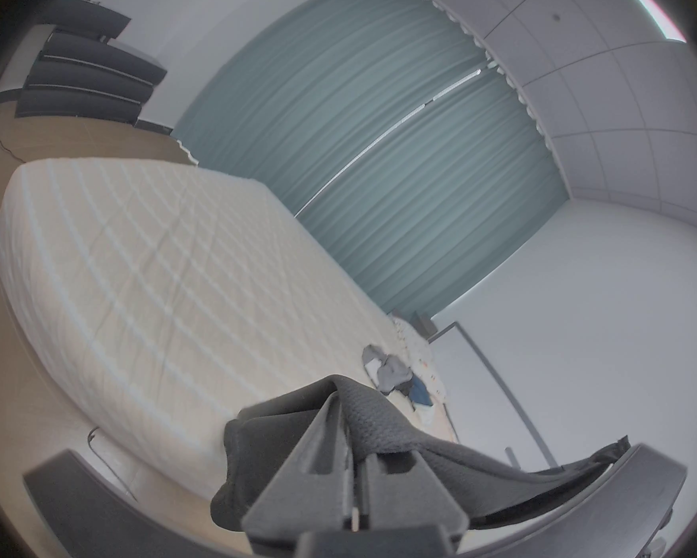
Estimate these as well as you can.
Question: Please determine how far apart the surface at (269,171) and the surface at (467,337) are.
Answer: 2.22 m

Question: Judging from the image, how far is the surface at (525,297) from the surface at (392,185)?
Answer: 1.47 m

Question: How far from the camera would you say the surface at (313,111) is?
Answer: 1.45 m

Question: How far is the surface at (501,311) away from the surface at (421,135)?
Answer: 1.64 m

